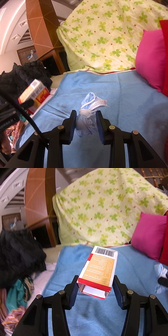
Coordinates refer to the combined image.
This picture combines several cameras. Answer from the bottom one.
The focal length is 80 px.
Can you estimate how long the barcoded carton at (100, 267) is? 8.6 cm
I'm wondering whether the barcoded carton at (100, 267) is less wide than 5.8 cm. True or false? True
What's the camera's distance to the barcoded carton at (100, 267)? 11.1 cm
